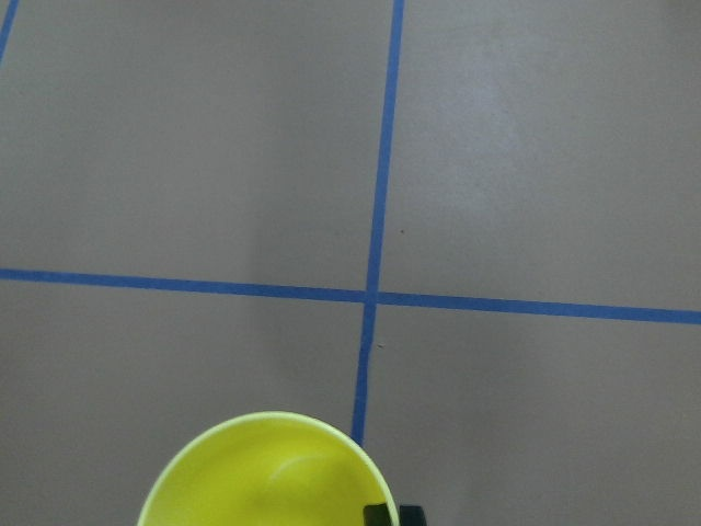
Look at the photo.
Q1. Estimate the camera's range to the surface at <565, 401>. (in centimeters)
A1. Close to 37.6 cm.

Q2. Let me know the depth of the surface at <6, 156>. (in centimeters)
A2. Roughly 47.8 cm from the viewpoint.

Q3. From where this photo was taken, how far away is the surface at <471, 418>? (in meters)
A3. The depth is 0.380 m.

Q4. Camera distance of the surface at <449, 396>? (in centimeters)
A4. Close to 38.5 cm.

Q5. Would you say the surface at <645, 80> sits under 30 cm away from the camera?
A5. No

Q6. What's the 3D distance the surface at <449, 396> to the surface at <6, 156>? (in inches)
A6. It comes to 18.1 in.

